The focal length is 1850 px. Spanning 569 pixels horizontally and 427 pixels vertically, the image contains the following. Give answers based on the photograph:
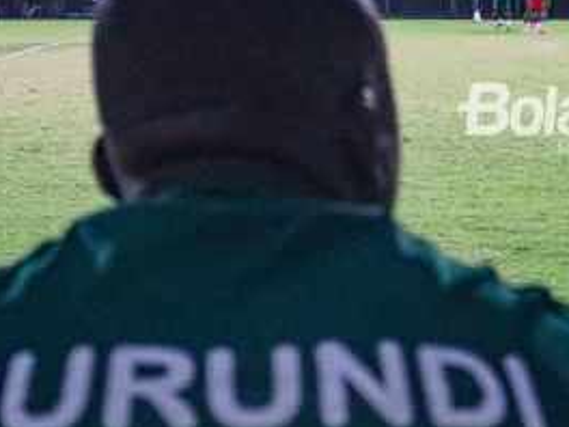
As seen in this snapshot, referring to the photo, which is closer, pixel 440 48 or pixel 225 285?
pixel 225 285

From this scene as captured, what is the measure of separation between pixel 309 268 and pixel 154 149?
20 centimetres

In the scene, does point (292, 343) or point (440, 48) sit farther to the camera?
point (440, 48)

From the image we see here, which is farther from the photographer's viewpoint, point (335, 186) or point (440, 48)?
point (440, 48)

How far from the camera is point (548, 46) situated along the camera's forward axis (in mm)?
33903

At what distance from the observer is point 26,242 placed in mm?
10425

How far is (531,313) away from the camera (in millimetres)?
1460

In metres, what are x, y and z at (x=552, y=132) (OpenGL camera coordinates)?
(2.47, 0.74, -16.89)

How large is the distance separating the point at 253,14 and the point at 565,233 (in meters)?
9.32

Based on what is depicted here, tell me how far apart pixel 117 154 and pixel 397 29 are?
44.5 meters

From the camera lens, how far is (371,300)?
1413 millimetres

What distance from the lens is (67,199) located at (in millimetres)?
12244

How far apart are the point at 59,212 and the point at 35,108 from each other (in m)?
8.03

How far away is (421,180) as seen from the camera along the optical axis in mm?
13244

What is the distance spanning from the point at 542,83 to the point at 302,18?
70.7 feet

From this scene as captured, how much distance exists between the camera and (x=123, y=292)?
1422 millimetres

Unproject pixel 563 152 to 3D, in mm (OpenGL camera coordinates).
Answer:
(2297, 505, -15099)

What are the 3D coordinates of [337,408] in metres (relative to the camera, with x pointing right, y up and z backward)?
(0.04, -0.14, -1.34)

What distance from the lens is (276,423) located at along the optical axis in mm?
1336

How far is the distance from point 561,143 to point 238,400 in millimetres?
14700

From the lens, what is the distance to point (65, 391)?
4.49 feet
